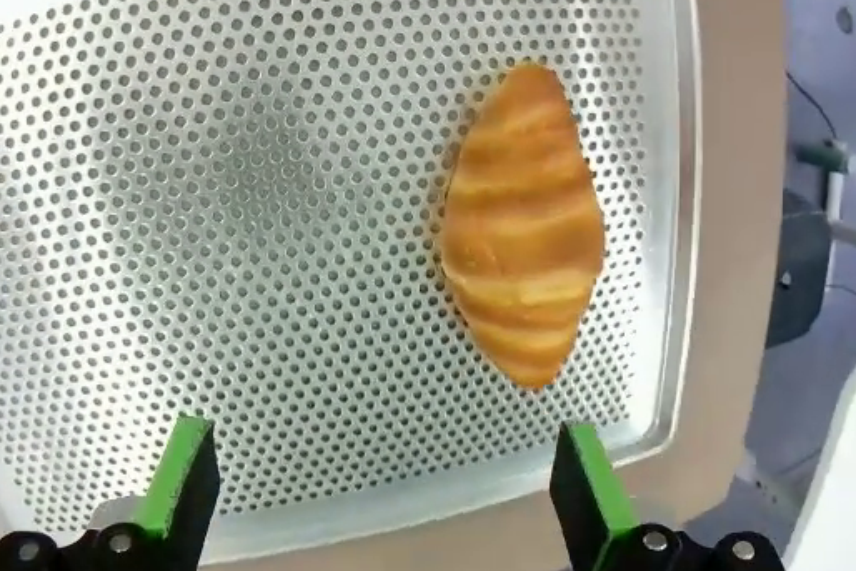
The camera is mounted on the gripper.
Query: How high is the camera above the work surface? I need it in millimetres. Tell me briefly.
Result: The camera is 251 mm above the work surface.
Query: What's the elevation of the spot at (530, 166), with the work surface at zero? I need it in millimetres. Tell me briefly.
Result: The spot at (530, 166) is 38 mm above the work surface.
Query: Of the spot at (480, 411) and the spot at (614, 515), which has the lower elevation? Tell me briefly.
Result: Of the spot at (480, 411) and the spot at (614, 515), the spot at (480, 411) is lower.
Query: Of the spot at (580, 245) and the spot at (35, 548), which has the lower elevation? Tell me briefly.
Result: The one that's lower is the spot at (580, 245).
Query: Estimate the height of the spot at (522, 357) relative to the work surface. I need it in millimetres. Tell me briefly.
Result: The spot at (522, 357) is 36 mm above the work surface.
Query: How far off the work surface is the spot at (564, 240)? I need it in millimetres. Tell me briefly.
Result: Measured up from the work surface, the spot at (564, 240) is at 50 mm.
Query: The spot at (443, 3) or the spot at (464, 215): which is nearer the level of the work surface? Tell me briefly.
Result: Of the spot at (443, 3) and the spot at (464, 215), the spot at (443, 3) is lower.
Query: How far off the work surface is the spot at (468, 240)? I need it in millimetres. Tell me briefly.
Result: Relative to the work surface, the height of the spot at (468, 240) is 32 mm.
